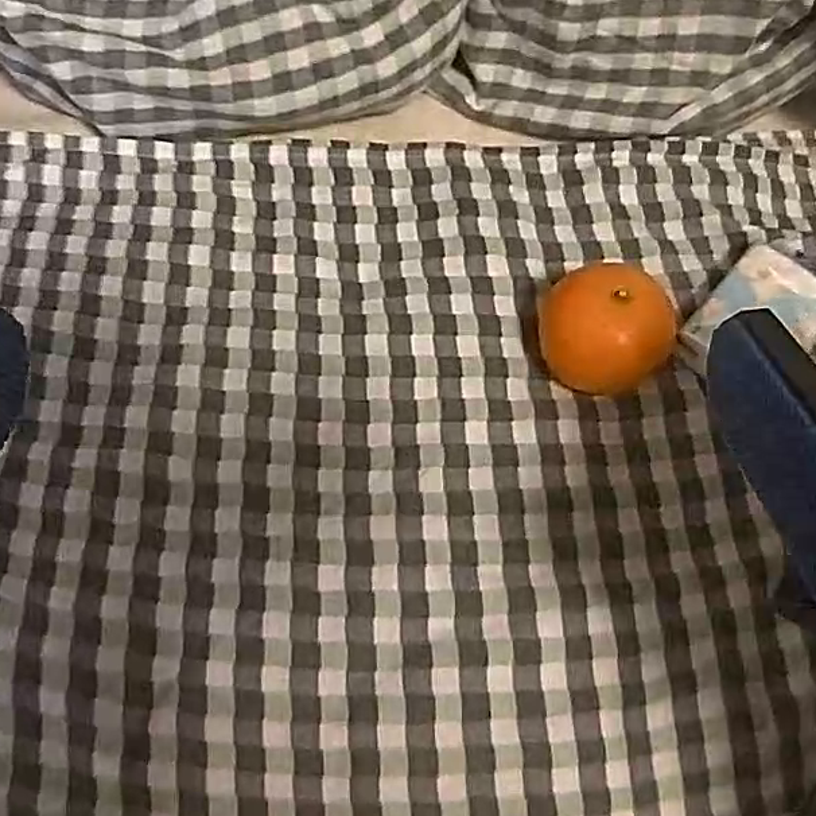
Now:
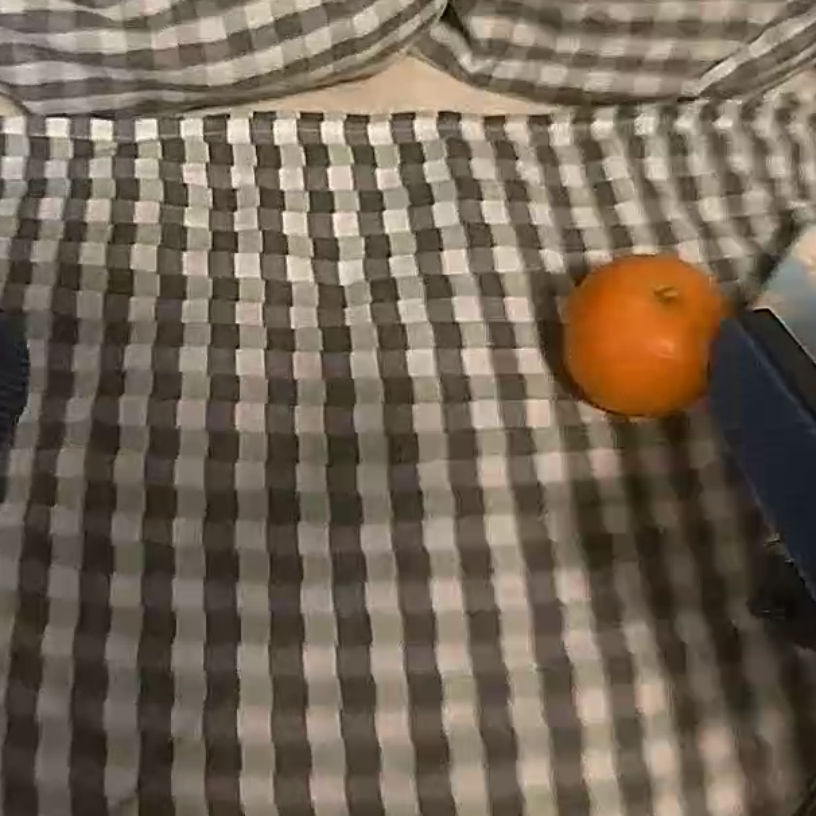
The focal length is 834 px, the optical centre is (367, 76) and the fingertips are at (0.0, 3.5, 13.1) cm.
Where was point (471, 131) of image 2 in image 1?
[472, 159]
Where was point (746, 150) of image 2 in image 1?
[708, 180]
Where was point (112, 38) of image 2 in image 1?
[177, 75]
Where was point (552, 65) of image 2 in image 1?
[543, 106]
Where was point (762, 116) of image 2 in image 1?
[725, 152]
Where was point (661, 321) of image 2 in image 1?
[616, 317]
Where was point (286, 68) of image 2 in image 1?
[320, 103]
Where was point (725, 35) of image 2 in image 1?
[690, 83]
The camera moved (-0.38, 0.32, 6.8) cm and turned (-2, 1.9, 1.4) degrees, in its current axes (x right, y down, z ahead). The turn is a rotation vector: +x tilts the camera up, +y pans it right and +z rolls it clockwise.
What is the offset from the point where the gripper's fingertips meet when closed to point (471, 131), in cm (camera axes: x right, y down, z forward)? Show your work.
In image 1: (472, 159)
Lens distortion: small
With the camera's turn undone = (472, 159) rotated by (2, -1.9, -1.4) degrees = (445, 127)
Parallax in x = 445 − 471 = -26 px
Pixels from centre = 445 − 367 = 78 px
Depth = (focal length × move right − pixels from centre × move ahead) / parallax = (834 × (-0.38) − 78 × 6.8) / (-26) = (-316.92 − 530.4) / (-26) = -847.32 / (-26) = 32.6 cm
Right of the camera = (x − centre x) × depth / focal length = (471 − 367) × 32.6 / 834 = 4.1 cm
Down from the camera = (y − centre y) × depth / focal length = (131 − 76) × 32.6 / 834 = 2.1 cm
From the fingertips = (right, down, depth) − fingertips = (4.1, 2.1, 32.6) − (0.0, 3.5, 13.1) = (4.1, -1.4, 19.5) cm
If I closed now, would that point be between the fingertips? no
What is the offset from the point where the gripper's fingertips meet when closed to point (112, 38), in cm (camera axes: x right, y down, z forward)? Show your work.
In image 1: (177, 75)
Lens distortion: too large to triangulate
Depth ≈ 30.5 cm
Right of the camera ≈ -9.6 cm
Down from the camera ≈ -1.4 cm
From the fingertips = (right, down, depth) − fingertips = (-9.6, -1.4, 30.5) − (0.0, 3.5, 13.1) = (-9.6, -4.9, 17.4) cm
If I closed now, would that point be between the fingertips? no
